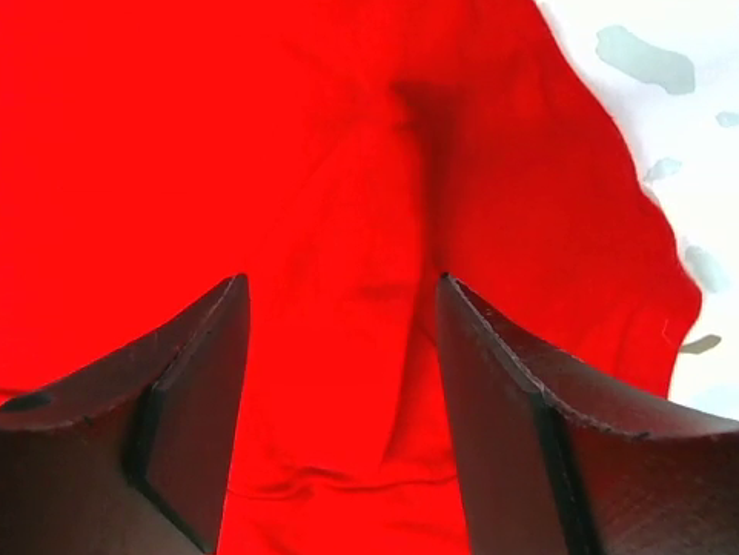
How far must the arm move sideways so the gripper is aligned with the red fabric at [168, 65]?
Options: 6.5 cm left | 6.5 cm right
6.5 cm left
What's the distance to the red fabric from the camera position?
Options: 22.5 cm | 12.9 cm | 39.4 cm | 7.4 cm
22.5 cm
